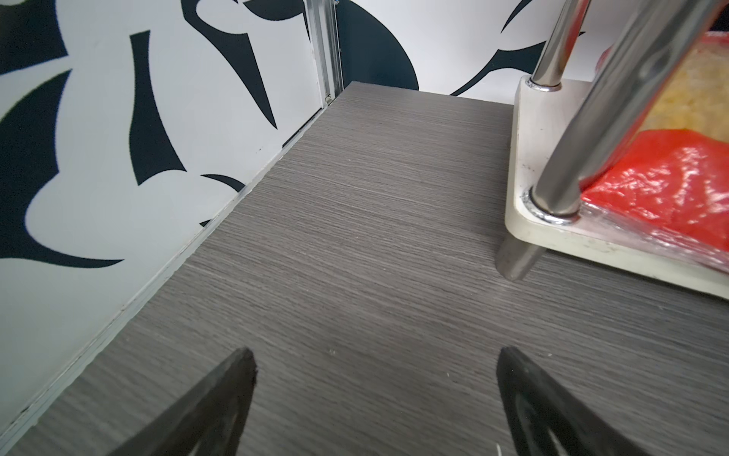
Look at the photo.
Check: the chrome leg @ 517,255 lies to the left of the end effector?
Nope.
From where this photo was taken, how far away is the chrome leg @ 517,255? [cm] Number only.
17.0
